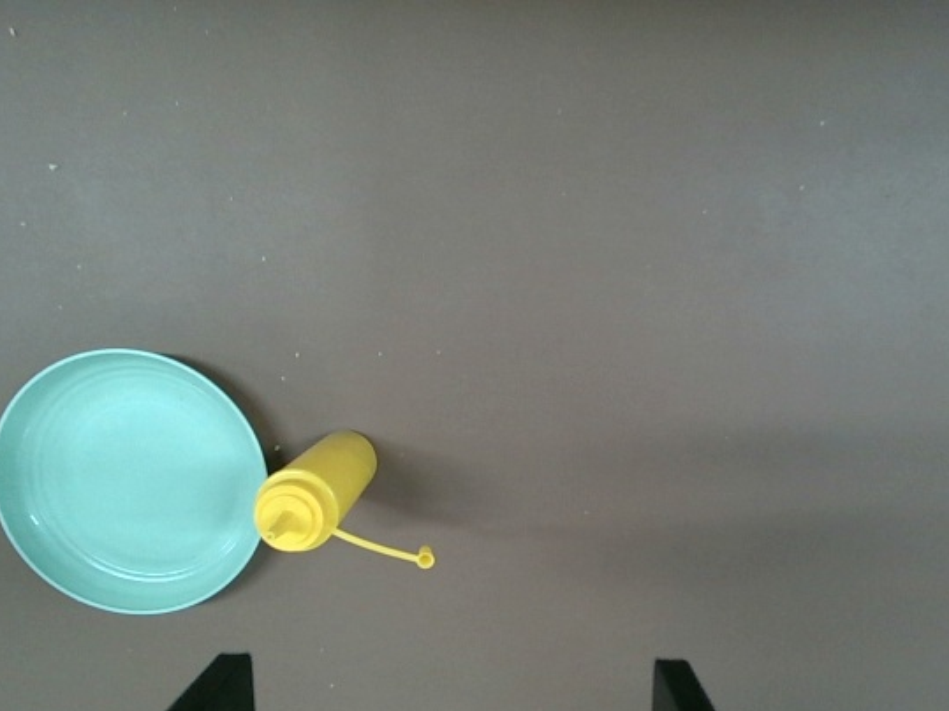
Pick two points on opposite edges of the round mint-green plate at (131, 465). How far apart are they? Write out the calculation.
True size ≈ 19.7 cm
Edge pixels: (112, 609), (140, 350)
Apparent size = √((140 - 112)² + (609 - 350)²) = 261 px
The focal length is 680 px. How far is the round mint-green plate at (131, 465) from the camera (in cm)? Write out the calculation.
Distance from the camera = focal length × true size / apparent size = 680 × 19.7 / 261 = 51.3 cm
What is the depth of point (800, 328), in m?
0.51
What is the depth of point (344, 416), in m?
0.51
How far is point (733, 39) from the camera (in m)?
0.47
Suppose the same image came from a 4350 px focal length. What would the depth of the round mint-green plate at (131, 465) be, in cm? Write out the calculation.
Distance from the camera = focal length × true size / apparent size = 4350 × 19.7 / 261 = 328.3 cm
